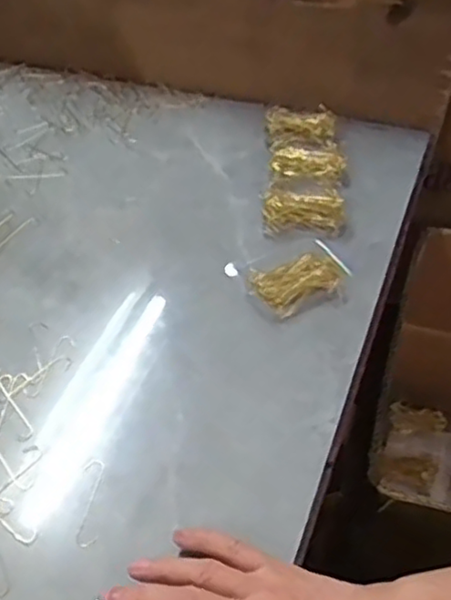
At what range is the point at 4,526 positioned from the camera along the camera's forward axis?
425 mm

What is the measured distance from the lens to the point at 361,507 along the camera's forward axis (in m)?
0.544

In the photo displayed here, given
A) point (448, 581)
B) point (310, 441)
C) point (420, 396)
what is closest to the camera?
point (448, 581)

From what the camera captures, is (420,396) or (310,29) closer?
(310,29)

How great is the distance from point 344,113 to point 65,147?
31.6 cm

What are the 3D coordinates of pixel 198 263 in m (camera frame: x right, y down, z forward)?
(-0.025, -0.032, 0.599)

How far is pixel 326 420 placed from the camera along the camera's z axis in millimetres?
487

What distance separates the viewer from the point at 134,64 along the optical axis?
0.849 meters

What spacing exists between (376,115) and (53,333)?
44.2 cm

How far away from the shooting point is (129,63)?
2.783 ft

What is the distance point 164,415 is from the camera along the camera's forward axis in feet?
1.593

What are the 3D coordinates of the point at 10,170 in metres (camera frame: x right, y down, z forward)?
(-0.231, -0.138, 0.716)

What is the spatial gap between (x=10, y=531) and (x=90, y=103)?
0.547m

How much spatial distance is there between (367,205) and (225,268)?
17.0cm

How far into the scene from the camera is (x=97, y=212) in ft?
2.162

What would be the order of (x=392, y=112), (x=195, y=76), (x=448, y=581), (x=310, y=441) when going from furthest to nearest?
(x=195, y=76) > (x=392, y=112) > (x=310, y=441) > (x=448, y=581)

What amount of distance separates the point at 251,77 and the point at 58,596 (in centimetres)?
61.8

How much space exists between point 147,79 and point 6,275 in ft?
1.232

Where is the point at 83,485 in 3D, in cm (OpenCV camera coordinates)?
(-9.8, 12.8, 44.6)

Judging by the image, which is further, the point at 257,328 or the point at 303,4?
the point at 303,4

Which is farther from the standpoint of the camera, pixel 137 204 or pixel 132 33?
pixel 132 33

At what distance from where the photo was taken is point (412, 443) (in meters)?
0.905

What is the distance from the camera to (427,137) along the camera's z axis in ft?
2.442
